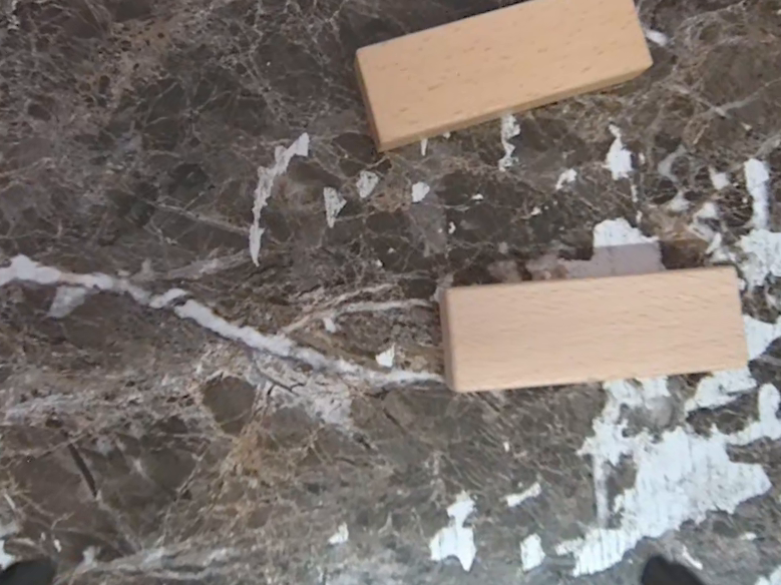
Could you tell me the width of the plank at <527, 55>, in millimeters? about 31 millimeters
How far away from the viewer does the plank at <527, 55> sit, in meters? about 0.212 meters
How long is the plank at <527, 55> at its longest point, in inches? about 3.5 inches
